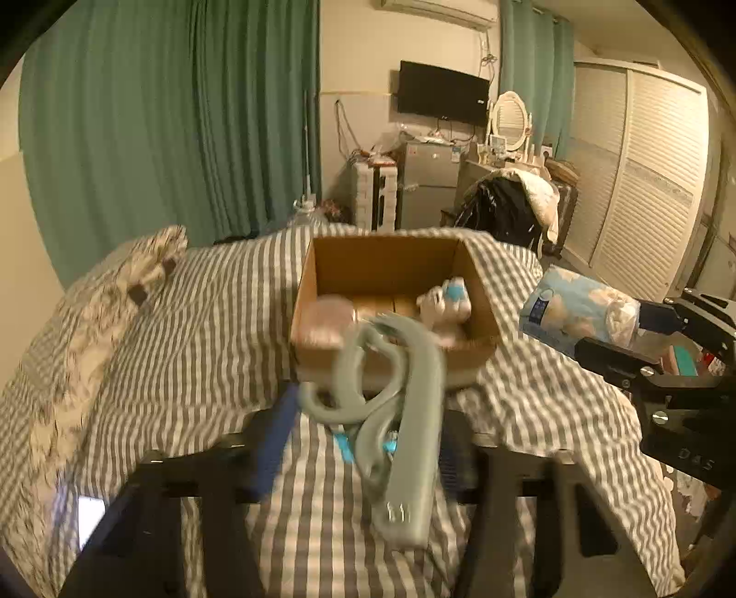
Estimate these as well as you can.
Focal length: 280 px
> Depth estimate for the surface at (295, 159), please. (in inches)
About 74 in
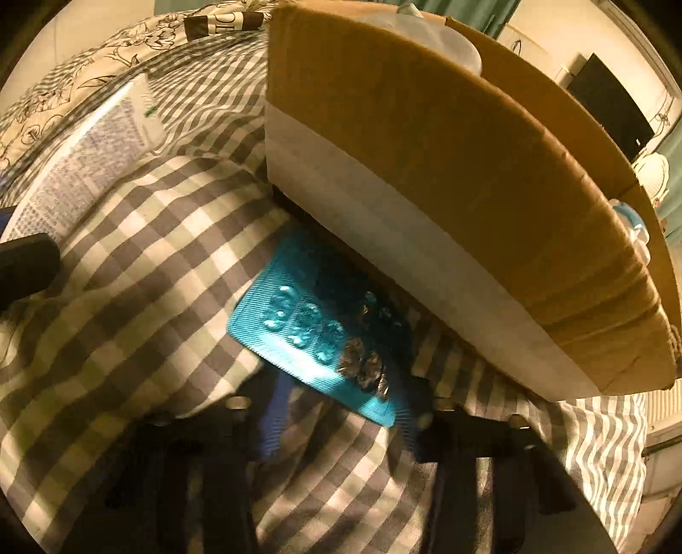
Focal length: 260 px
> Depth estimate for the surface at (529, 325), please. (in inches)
About 3 in
